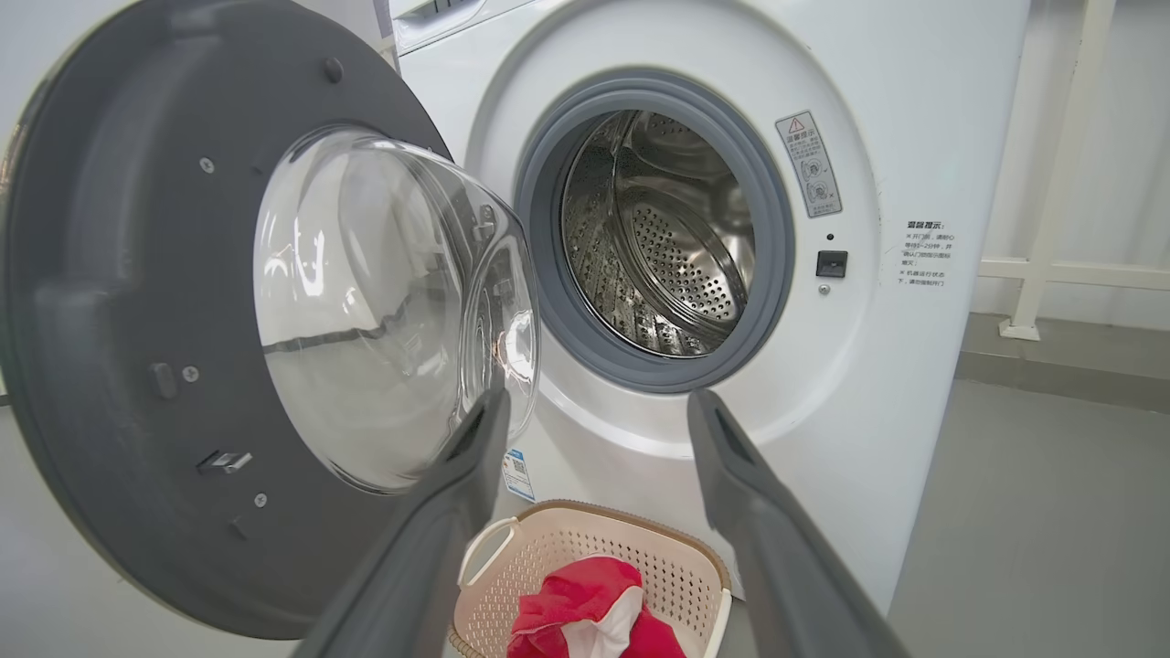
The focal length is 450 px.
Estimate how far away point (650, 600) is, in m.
0.541
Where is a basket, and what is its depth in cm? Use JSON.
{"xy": [562, 531], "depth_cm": 59.1}
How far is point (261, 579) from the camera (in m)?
0.223
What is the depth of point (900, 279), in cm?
31.8
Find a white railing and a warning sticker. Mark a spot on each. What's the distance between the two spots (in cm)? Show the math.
White railing: at (1037, 270), depth ≈ 82.3 cm
Warning sticker: at (798, 126), depth ≈ 33.4 cm
Difference across the image ≈ 72.1 cm
Depth difference = 82.3 − 33.4 = 48.9 cm
Total distance = √(difference across the image² + depth difference²) = √(72.1² + 48.9²) = 87.1 cm
